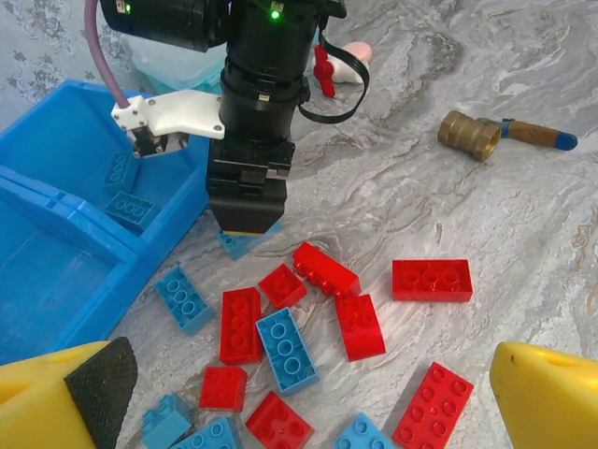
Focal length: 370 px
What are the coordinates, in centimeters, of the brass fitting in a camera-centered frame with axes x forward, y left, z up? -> (39.1, -17.0, 9.8)
